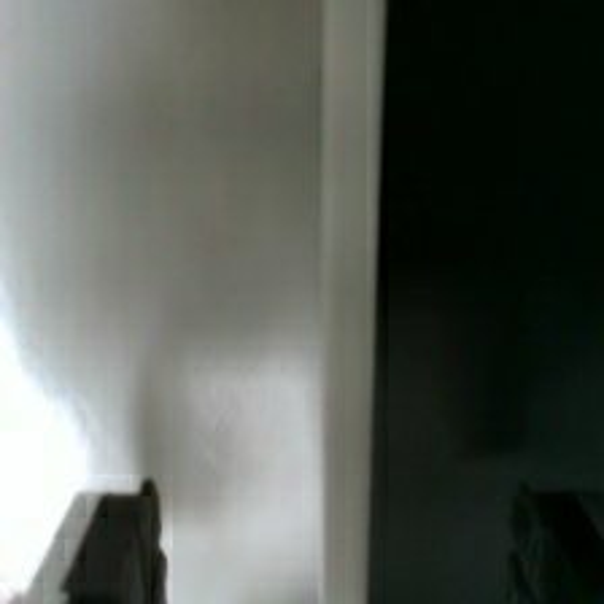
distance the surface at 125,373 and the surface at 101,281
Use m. 0.013 metres.
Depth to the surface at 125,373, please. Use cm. 9.5 centimetres.
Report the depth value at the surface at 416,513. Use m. 0.103 metres.
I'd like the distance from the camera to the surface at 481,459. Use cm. 10.0 centimetres.
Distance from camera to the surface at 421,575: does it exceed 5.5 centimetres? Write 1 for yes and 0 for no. 1
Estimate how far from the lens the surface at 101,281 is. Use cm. 9.1 centimetres.
